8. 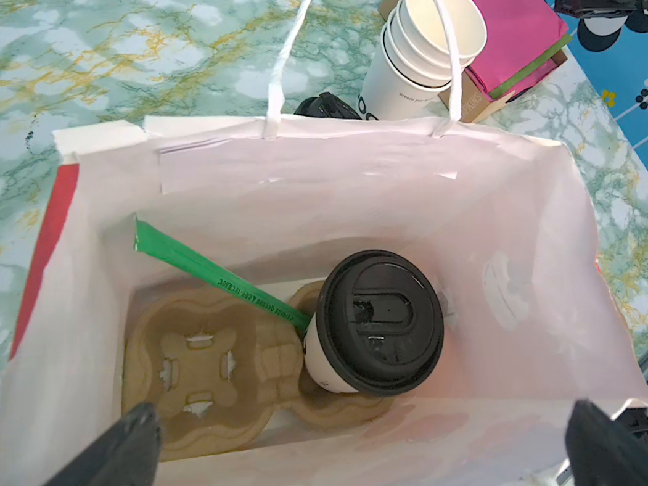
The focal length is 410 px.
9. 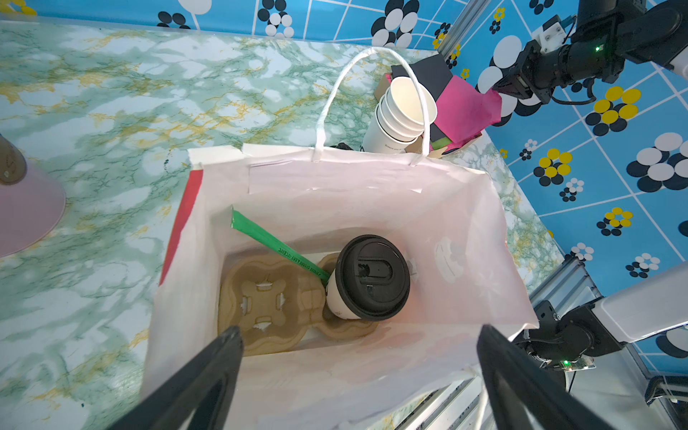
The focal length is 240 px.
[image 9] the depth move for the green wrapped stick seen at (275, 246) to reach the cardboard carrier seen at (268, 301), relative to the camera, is farther
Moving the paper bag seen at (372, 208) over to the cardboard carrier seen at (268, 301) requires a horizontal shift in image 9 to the left.
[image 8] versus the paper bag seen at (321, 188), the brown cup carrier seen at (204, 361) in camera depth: farther
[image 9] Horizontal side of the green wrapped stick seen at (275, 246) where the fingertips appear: right
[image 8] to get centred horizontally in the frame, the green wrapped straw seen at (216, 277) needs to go right.
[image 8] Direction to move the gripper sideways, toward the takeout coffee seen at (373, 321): right.
